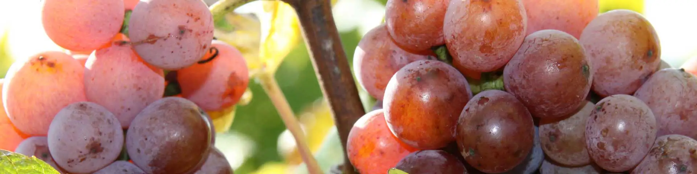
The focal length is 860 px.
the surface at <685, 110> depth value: 6in.
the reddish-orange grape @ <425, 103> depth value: 6in.
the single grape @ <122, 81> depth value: 7in.
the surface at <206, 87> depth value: 8in.
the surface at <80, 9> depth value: 7in.
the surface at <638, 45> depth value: 6in.
